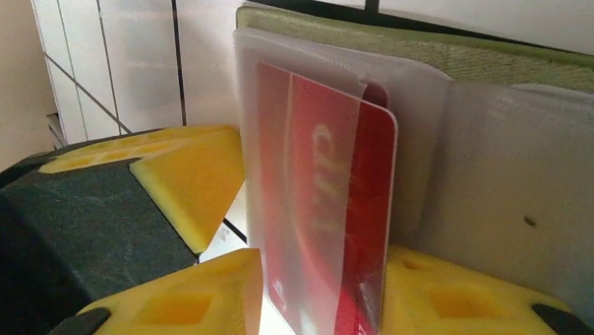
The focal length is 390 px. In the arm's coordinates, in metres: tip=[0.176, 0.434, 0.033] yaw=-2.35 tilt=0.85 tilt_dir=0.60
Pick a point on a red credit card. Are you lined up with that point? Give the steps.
Red credit card: pixel (326, 140)
Going straight down, the gripper lands at: (337, 255)
Error right in the image ≈ -0.005 m
Error up in the image ≈ 0.028 m
Image right, in the arm's axes = (cos(yaw), sin(yaw)) = (cos(-2.35), sin(-2.35)) = (-0.703, -0.711)
Image up, in the arm's axes = (-sin(yaw), cos(yaw)) = (0.711, -0.703)
Move = error right × image right + error up × image up = -0.005 × (-0.703, -0.711) + 0.028 × (0.711, -0.703) = (0.023, -0.016) m
Target = tip + move = (0.176, 0.434) + (0.023, -0.016) = (0.199, 0.418) m
Distance to move = √(0.023² + (-0.016)²) = 0.028 m
Lined up (within 0.02 m)? 0.028 ≥ 0.02, so no
